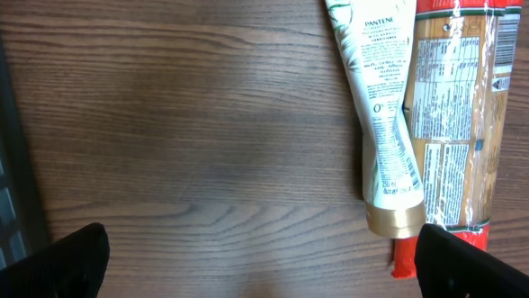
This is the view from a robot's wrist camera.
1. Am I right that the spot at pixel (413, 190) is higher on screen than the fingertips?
Yes.
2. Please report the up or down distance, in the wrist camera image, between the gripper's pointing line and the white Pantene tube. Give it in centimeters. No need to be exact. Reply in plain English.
Aligning the fingers with the white Pantene tube, as seen in the wrist camera, takes a vertical move of 7 cm up.
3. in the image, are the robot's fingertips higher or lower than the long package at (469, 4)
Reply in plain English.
In the image, the robot's fingertips appear lower than the long package at (469, 4).
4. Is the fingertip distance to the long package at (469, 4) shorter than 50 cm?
yes
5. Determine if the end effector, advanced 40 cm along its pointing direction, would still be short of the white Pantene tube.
no
